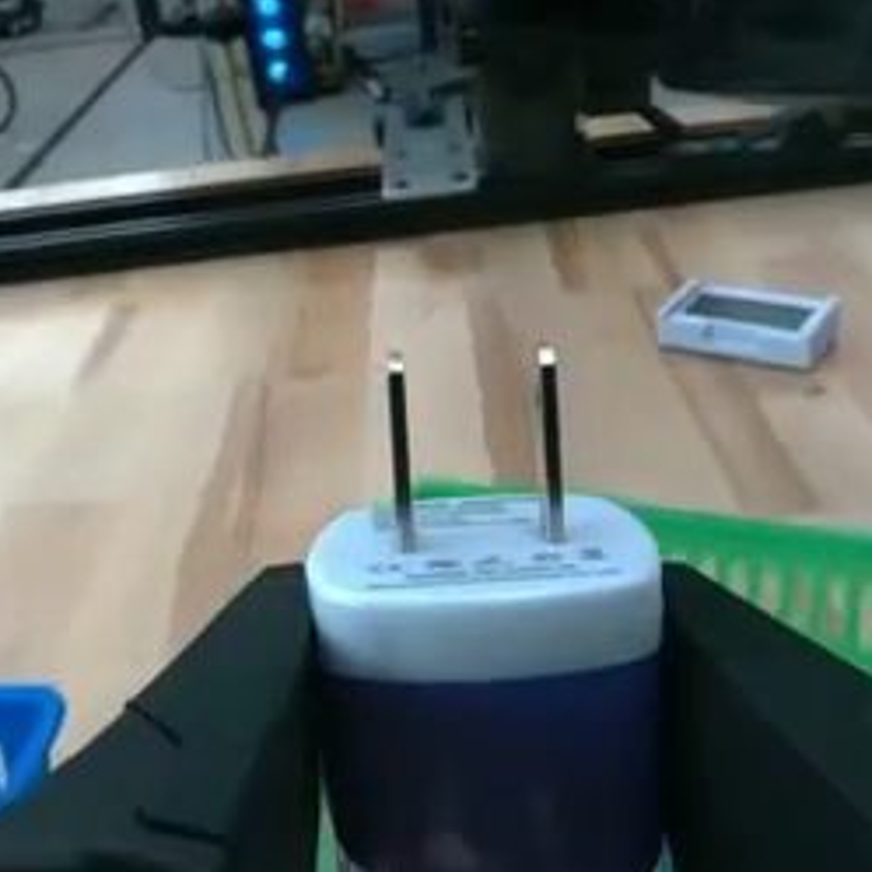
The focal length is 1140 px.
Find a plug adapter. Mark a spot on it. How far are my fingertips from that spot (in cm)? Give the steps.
Where the fingertips would meet: pixel (493, 607), depth ≈ 11.0 cm
Plug adapter: pixel (481, 698), depth ≈ 8.1 cm
Ahead = object depth − fingertip depth = 8.1 − 11.0 = -2.9 cm
Right of the fingertips ≈ -0.3 cm
Down from the fingertips ≈ 0.2 cm
Total distance = √(ahead² + right² + down²) = √((-2.9)² + (-0.3)² + 0.2²) = 2.9 cm
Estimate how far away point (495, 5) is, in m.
0.22
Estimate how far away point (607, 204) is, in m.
0.59
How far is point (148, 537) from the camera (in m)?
0.38
